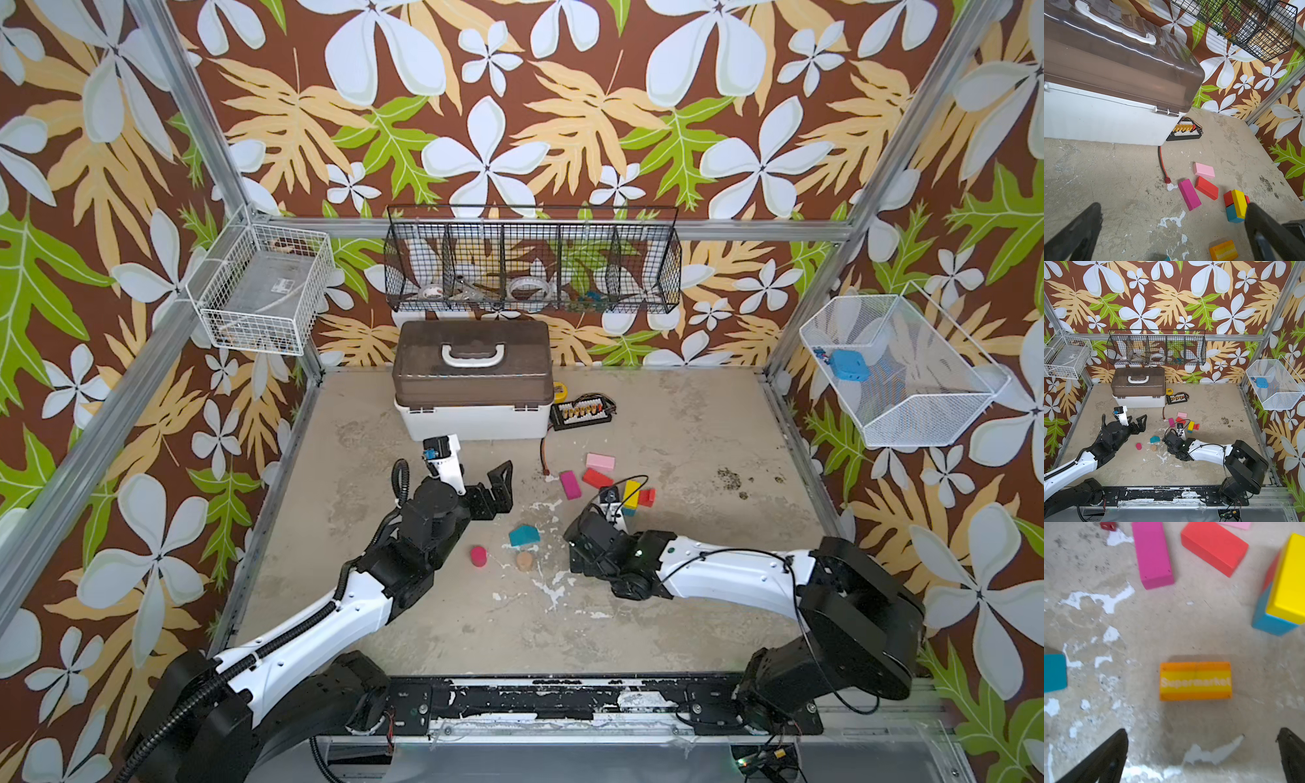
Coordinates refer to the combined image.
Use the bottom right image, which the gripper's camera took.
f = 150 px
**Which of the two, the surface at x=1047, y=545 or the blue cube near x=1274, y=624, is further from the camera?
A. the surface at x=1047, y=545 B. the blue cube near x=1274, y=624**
A

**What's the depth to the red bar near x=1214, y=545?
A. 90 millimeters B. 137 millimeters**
B

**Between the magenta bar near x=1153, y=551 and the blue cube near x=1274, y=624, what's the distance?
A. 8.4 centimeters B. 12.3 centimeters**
B

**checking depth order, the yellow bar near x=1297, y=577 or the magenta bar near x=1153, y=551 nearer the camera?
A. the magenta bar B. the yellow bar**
B

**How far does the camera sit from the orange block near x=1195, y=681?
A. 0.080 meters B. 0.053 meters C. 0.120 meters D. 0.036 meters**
C

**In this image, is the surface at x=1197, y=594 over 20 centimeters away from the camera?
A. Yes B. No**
B

